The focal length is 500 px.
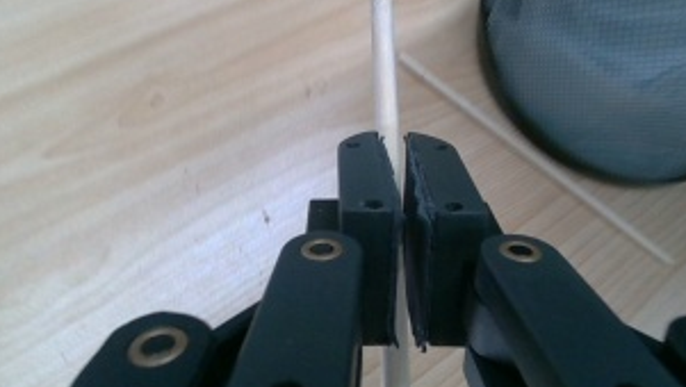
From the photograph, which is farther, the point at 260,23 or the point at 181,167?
the point at 260,23

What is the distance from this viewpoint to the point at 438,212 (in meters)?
0.081

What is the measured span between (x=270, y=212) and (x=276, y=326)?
8.01 inches

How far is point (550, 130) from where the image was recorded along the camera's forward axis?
10.88 inches

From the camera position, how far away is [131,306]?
0.240 meters

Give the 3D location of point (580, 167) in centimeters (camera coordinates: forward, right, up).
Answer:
(29.3, 14.3, 1.6)

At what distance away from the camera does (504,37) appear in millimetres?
278

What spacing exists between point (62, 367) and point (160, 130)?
12.4 cm

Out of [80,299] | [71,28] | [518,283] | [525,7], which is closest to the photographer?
[518,283]

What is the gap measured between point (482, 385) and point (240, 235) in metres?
0.194

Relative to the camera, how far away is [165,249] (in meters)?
0.251

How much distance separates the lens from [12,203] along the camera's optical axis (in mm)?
249

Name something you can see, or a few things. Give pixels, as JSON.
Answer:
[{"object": "thin wooden stick", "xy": [381, 37]}]

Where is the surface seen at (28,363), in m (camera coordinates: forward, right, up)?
(0.228, -0.142, -0.077)

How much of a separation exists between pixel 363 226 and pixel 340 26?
0.247 meters

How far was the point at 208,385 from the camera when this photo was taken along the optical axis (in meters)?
0.061

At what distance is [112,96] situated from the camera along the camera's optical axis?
0.895ft

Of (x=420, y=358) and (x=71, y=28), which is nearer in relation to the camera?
(x=420, y=358)
